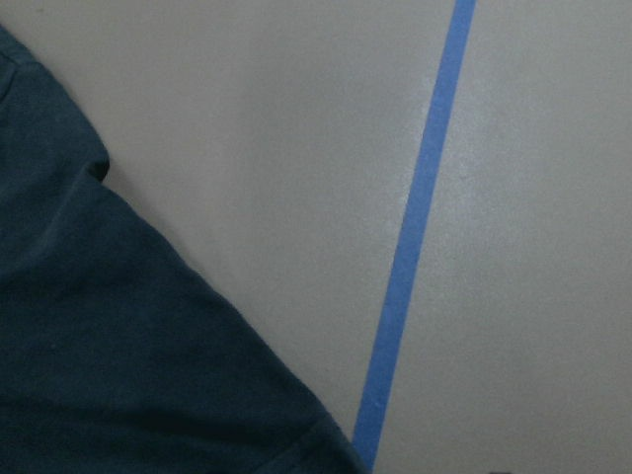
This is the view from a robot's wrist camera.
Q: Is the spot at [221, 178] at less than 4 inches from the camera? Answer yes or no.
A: no
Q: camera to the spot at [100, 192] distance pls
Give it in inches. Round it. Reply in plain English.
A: The spot at [100, 192] has a depth from the camera of 8 inches.
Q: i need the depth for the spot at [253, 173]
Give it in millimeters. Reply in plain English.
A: The camera is separated from the spot at [253, 173] by 211 millimeters.
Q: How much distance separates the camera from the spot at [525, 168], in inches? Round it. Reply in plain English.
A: Along the camera's viewing axis, the spot at [525, 168] is 8 inches out.
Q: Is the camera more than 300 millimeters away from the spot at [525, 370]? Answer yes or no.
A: no
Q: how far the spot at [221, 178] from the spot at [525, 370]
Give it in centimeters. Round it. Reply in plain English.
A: Taking depth into account, the spot at [221, 178] and the spot at [525, 370] are 15 centimeters apart.
